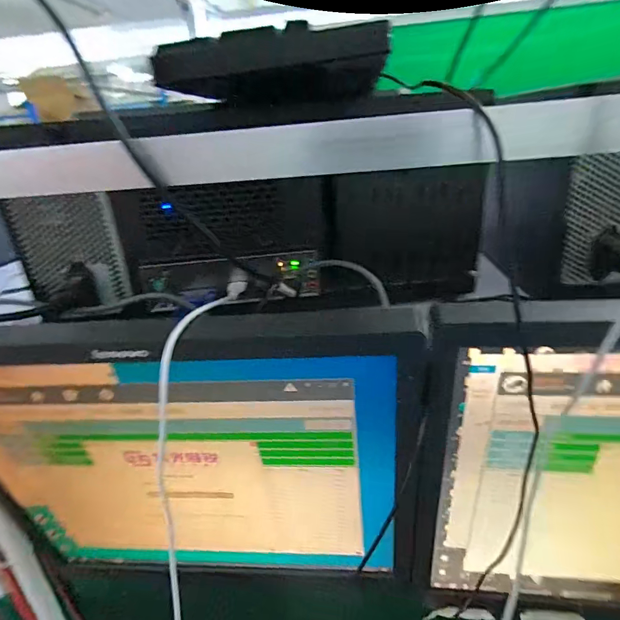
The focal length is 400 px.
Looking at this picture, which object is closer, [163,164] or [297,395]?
[163,164]

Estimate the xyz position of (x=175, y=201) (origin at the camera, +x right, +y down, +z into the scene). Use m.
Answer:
(-0.114, -0.091, 0.338)

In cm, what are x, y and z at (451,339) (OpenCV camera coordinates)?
(8.5, 1.8, 24.1)

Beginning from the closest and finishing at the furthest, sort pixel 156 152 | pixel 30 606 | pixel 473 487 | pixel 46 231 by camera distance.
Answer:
pixel 156 152, pixel 473 487, pixel 46 231, pixel 30 606

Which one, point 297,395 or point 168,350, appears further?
point 297,395

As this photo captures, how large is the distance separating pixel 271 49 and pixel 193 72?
0.048m

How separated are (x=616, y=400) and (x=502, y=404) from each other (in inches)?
2.64

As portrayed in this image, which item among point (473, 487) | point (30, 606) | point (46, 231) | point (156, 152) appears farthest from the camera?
point (30, 606)

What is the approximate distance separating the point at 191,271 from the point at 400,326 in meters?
0.209

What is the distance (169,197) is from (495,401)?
29.4 cm

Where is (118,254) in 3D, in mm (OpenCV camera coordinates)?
(-169, -49, 354)

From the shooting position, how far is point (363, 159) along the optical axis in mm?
222

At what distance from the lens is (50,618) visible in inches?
18.52

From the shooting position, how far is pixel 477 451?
0.286m

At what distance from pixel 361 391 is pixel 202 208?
20.6cm

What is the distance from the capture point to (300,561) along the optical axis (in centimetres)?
39.2

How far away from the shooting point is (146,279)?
364mm

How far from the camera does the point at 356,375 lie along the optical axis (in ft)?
0.837

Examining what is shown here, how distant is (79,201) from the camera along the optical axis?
0.330 meters

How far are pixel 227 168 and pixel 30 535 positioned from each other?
1.479 ft

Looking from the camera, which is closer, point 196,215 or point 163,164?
point 163,164

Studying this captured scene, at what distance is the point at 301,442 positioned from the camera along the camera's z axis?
0.971 feet

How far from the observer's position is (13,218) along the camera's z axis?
1.089 ft
